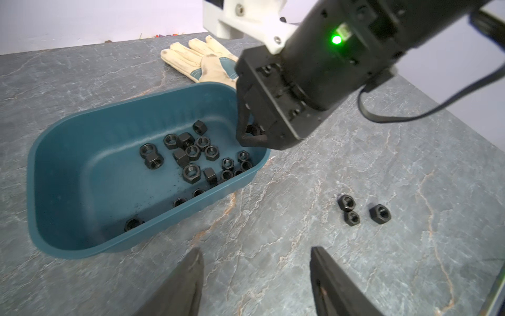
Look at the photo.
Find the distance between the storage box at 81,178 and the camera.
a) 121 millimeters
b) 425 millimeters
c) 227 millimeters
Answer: c) 227 millimeters
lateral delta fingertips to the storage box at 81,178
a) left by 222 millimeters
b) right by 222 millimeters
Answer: a) left by 222 millimeters
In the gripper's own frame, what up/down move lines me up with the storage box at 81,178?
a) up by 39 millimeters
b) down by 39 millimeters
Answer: b) down by 39 millimeters
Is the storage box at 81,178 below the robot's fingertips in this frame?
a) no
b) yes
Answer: a) no
